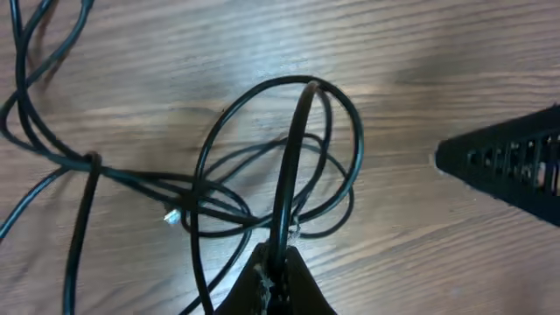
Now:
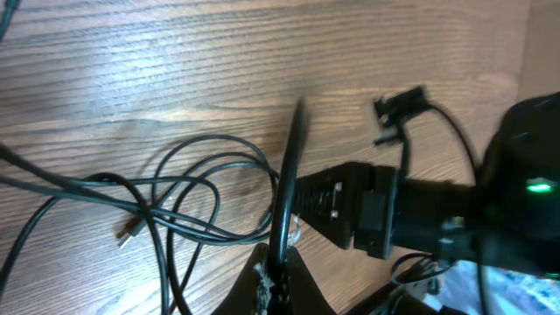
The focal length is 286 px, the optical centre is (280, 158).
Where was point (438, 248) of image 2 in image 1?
moved
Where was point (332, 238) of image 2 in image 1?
moved
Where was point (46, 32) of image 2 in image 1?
[115, 26]
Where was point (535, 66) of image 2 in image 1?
out of view
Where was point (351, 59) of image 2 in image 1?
[461, 34]
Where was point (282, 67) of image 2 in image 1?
[357, 49]
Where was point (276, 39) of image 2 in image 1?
[349, 15]
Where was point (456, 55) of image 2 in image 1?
out of view
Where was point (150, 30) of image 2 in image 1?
[204, 15]
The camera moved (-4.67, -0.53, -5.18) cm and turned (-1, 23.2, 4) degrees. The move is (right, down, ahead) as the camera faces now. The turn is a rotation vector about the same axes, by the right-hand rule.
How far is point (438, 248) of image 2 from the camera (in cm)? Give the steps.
In image 1: it moved, so can't triangulate
Estimated depth ≈ 20.1 cm
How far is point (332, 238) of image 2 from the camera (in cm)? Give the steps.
In image 1: it moved, so can't triangulate
Estimated depth ≈ 21.7 cm
